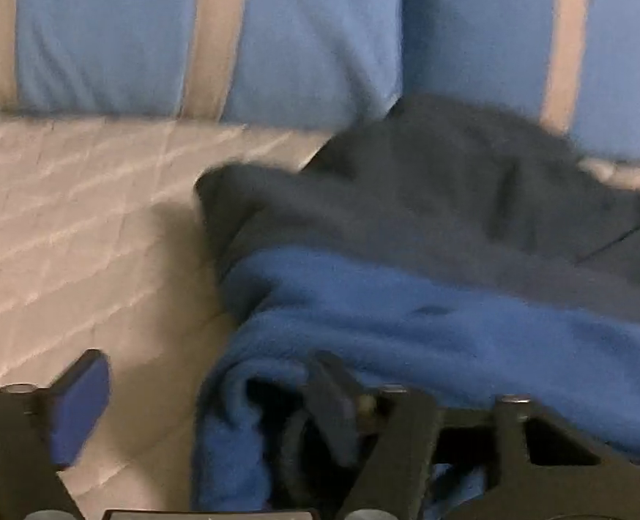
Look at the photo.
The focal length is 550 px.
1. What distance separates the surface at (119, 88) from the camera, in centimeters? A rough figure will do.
~44 cm
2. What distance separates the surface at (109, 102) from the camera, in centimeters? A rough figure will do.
~45 cm
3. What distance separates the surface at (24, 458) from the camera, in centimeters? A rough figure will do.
~7 cm
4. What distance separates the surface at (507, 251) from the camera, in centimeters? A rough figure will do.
~35 cm
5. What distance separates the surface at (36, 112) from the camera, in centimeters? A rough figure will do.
~43 cm
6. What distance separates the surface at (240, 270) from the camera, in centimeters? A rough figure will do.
~27 cm
